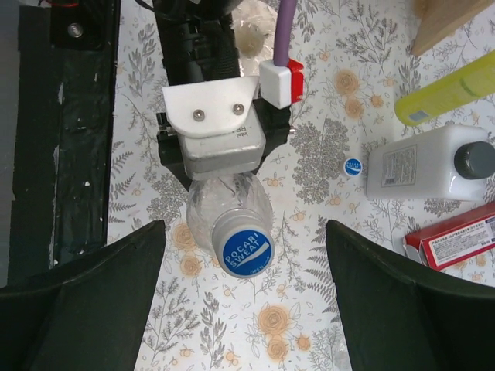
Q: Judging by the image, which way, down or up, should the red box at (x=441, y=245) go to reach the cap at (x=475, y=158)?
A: up
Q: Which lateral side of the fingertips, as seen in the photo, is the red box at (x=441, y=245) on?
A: right
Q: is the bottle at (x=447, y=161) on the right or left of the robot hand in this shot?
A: right
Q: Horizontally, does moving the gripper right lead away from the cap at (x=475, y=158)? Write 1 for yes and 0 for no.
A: 0
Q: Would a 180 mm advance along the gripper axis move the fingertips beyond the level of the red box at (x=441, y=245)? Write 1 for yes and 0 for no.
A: 1
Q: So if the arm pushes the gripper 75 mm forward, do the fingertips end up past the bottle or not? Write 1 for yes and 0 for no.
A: 0
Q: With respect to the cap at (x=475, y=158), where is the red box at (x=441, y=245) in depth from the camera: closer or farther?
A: farther
